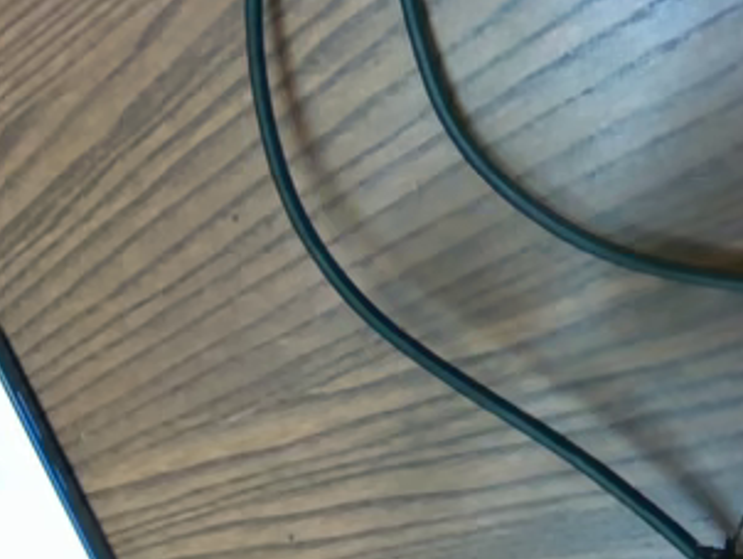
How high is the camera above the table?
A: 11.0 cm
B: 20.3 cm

B

